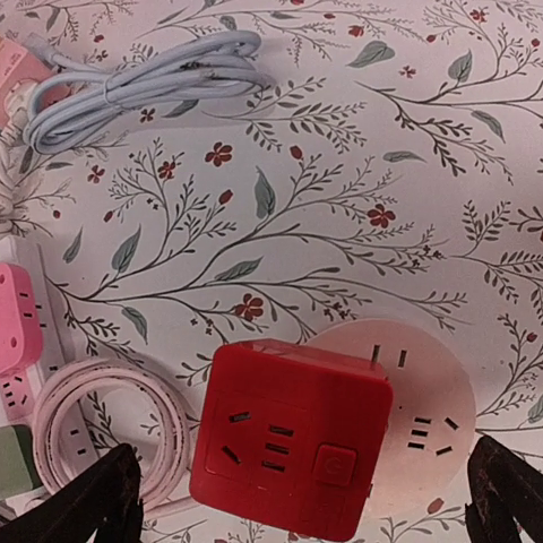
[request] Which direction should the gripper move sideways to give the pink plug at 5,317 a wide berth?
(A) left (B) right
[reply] B
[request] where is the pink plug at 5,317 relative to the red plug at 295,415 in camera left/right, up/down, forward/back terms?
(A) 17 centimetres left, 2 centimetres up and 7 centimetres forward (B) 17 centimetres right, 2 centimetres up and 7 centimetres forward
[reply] A
